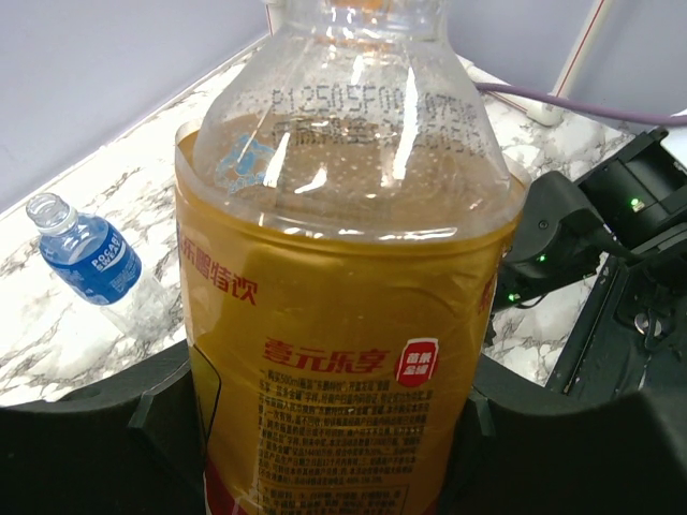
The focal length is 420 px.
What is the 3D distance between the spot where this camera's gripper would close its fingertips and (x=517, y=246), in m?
0.192

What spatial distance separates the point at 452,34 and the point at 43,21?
0.657 m

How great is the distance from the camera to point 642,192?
30.6cm

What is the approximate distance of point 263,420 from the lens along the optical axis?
0.242 ft

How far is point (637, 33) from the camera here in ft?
2.057

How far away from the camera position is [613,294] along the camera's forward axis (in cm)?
52.5

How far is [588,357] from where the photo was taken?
1.589 ft

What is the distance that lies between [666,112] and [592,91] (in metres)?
0.117

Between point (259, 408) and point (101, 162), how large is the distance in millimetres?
699

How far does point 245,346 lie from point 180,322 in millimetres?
480

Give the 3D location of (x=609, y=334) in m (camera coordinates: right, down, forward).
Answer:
(0.314, 0.086, 0.499)

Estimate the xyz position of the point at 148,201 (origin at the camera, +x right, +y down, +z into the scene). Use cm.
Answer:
(-28.6, -8.9, 60.2)

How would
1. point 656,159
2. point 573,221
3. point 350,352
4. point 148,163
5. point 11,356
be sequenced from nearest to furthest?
point 350,352, point 573,221, point 656,159, point 11,356, point 148,163

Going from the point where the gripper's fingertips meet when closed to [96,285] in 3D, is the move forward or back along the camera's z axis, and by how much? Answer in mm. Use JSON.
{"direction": "forward", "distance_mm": 231}

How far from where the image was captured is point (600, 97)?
720mm

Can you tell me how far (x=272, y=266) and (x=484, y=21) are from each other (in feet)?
2.792

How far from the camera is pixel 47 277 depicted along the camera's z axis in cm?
53.6

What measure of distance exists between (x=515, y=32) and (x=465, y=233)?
825 mm

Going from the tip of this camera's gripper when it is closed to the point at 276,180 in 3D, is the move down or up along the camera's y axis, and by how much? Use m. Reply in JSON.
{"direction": "up", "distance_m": 0.030}

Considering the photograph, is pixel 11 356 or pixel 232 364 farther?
pixel 11 356

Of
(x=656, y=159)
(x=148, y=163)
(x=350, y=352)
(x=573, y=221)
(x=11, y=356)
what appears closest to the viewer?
(x=350, y=352)

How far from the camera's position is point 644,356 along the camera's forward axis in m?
0.482

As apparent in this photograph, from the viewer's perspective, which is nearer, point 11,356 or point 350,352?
point 350,352

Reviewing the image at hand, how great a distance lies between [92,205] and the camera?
598 mm

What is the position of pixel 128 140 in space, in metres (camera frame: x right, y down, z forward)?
(-0.351, -0.197, 0.669)

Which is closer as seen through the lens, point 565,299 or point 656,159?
point 656,159

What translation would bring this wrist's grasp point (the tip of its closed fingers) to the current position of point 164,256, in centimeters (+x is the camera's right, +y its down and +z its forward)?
(-23.3, -2.6, 40.3)
